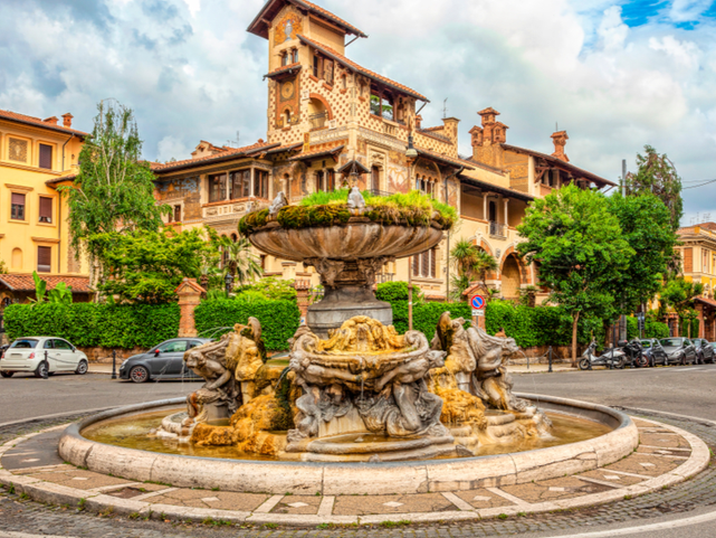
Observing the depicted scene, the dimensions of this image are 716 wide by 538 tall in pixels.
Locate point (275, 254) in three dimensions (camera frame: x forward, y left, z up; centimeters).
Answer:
(1013, 125, 22)

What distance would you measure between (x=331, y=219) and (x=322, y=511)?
4.05m

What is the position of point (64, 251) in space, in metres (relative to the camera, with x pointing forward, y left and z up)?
(50.05, 21.86, 1.34)

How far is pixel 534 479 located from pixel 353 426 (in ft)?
6.89

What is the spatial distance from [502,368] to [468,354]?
0.60 meters

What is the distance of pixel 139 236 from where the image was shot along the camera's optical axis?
30.1 meters

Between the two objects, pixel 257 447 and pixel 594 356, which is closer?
pixel 257 447

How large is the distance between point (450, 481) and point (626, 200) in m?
30.3

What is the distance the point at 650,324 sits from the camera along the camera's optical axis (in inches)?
1780

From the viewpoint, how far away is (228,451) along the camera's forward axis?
8.17 metres

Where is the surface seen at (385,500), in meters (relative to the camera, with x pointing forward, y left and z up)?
(5.99, -0.25, -2.05)

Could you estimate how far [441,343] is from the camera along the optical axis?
32.4ft

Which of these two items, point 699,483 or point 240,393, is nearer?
point 699,483

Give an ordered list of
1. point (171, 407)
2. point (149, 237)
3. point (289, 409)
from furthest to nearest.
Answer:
1. point (149, 237)
2. point (171, 407)
3. point (289, 409)

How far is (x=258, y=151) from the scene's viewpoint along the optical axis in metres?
36.4

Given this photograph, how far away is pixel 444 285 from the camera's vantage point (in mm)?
38589

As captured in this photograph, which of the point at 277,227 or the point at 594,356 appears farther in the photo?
the point at 594,356

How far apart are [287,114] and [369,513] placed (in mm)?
34825

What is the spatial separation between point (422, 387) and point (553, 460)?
1.68m

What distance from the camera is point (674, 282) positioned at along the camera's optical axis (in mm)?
48328

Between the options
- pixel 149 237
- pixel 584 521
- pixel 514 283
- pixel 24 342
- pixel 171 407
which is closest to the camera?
pixel 584 521

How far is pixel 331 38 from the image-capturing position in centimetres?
3931

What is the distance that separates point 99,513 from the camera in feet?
19.1
